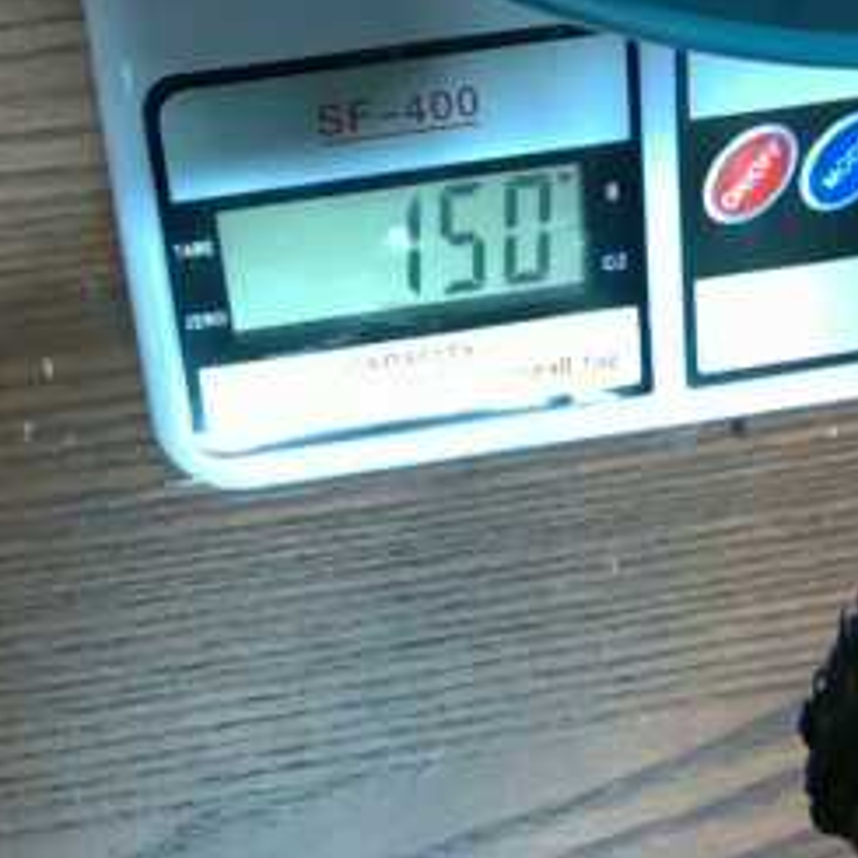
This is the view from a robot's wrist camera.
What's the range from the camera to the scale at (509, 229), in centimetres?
16.3 centimetres
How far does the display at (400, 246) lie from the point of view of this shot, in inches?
6.4 inches
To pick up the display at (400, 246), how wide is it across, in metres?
0.018 metres
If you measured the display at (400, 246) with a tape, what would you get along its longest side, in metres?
0.052 metres
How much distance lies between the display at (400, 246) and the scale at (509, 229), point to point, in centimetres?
1.6 centimetres
